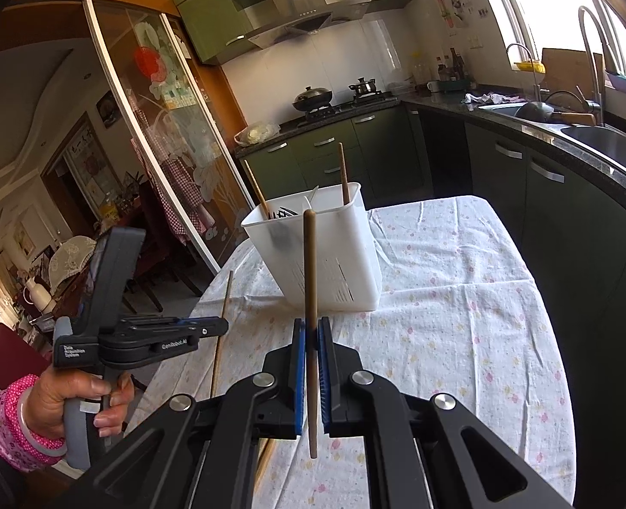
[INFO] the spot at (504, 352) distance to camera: 0.22 m
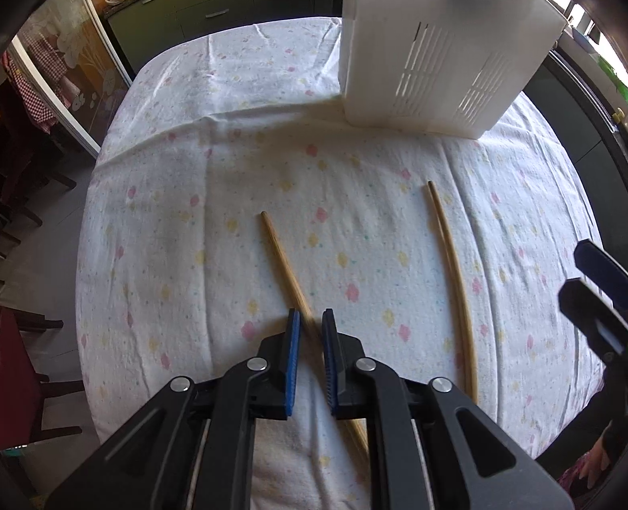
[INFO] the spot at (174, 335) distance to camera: 0.12 m
